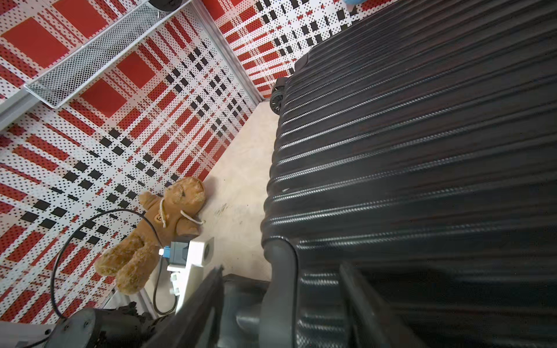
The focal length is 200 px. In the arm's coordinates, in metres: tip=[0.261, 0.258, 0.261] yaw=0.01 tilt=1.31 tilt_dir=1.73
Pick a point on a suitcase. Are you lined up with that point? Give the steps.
Suitcase: pixel (412, 186)
Spot straight below the gripper: (309, 305)
Gap right in the image: about 0.081 m
Gap up in the image: about 0.053 m
Image right, in the arm's axes = (cos(yaw), sin(yaw)) = (cos(0.01), sin(0.01)) = (1.000, 0.010)
Image up, in the arm's axes = (-sin(yaw), cos(yaw)) = (-0.010, 1.000)
Move = gap right * image right + gap up * image up = 0.081 * (1.000, 0.010) + 0.053 * (-0.010, 1.000) = (0.080, 0.054) m
Target = tip + move = (0.261, 0.258) + (0.080, 0.054) = (0.341, 0.312) m
Distance to move = sqrt(0.080^2 + 0.054^2) = 0.097 m
Lined up (within 0.02 m)? 0.097 >= 0.02, so no
